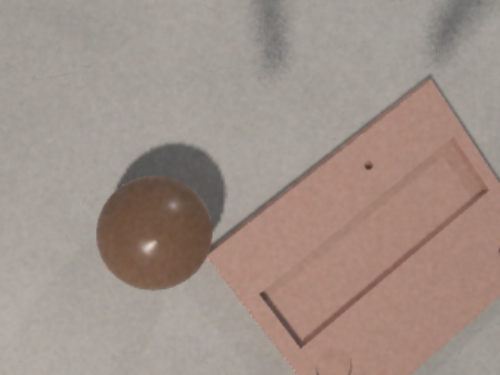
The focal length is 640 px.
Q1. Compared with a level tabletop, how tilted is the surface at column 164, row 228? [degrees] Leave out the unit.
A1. 11

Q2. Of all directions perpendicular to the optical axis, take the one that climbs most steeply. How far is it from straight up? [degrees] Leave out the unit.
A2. 78

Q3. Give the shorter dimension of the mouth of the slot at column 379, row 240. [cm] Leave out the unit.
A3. 4.6

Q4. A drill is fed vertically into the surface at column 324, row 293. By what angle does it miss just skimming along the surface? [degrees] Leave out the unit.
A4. 90

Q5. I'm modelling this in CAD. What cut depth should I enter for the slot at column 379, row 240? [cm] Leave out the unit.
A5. 0.8

